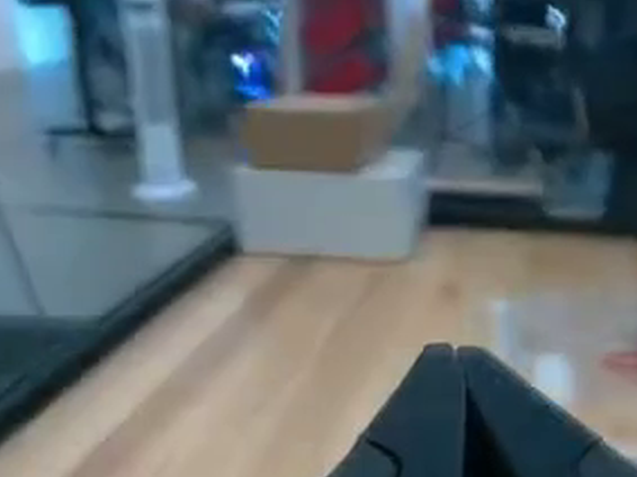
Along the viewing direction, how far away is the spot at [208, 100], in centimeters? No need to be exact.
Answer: About 435 cm.
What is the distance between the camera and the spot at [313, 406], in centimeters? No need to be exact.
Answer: Roughly 44 cm from the viewpoint.
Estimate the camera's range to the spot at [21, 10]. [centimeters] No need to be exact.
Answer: Roughly 442 cm from the viewpoint.
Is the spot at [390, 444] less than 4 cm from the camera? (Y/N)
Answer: N
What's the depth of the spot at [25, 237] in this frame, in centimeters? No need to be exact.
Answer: 321 cm, roughly.
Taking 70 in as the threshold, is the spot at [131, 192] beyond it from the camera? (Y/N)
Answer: Y
